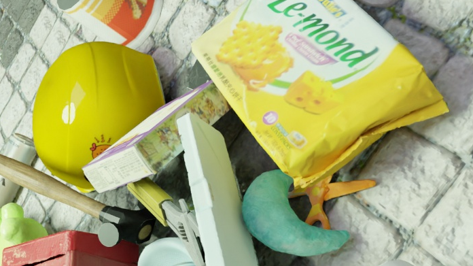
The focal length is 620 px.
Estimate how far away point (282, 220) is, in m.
0.586
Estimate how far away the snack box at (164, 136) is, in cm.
73.7
